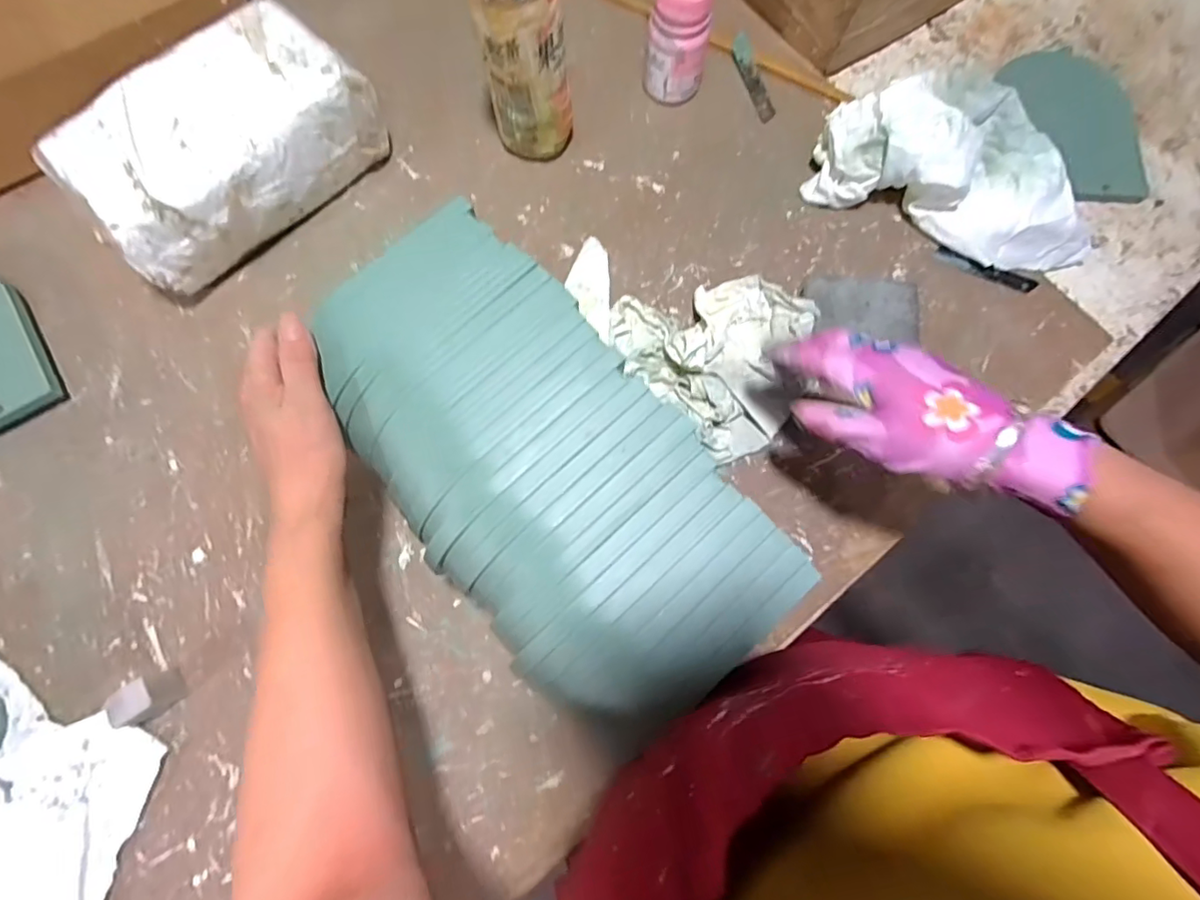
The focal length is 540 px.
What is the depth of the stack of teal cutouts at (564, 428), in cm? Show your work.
Opposite edges: (362, 268), (721, 677)
Real span across the line of sight ≈ 33.3 cm
Span in pixels = sqrt((721 - 362)^2 + (677 - 268)^2) = 544 px
Depth = focal length * real span / span in pixels = 540 * 33.3 / 544 = 33.1 cm
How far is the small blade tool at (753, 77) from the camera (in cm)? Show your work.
Opposite edges: (736, 35), (767, 122)
Real span across the line of sight ≈ 9.6 cm
Span in pixels = sqrt((767 - 736)^2 + (122 - 35)^2) = 92 px
Depth = focal length * real span / span in pixels = 540 * 9.6 / 92 = 56.3 cm
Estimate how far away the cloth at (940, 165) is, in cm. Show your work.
Opposite edges: (812, 152), (1090, 250)
Real span across the line of sight ≈ 26.7 cm
Span in pixels = sqrt((1090 - 812)^2 + (250 - 152)^2) = 295 px
Depth = focal length * real span / span in pixels = 540 * 26.7 / 295 = 48.9 cm
